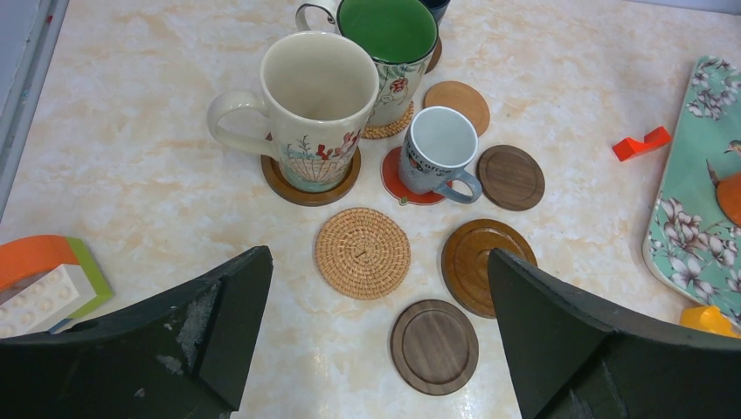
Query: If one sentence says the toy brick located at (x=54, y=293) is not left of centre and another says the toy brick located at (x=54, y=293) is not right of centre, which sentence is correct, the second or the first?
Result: the second
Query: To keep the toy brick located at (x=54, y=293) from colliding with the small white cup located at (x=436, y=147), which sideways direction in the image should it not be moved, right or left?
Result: right
